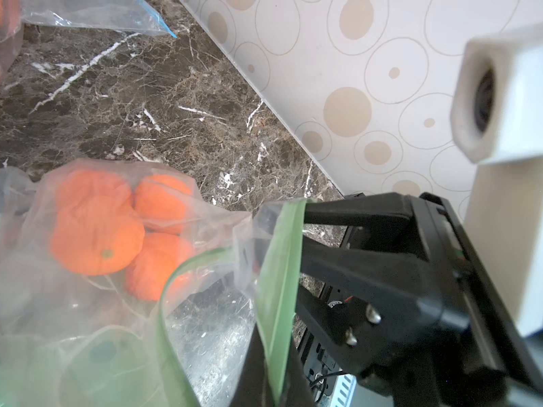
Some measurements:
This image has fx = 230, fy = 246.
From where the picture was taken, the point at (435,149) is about 18 in away.
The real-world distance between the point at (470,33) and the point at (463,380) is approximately 18 in.
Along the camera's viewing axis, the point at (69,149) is 11 in out.
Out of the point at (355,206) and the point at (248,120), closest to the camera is the point at (355,206).
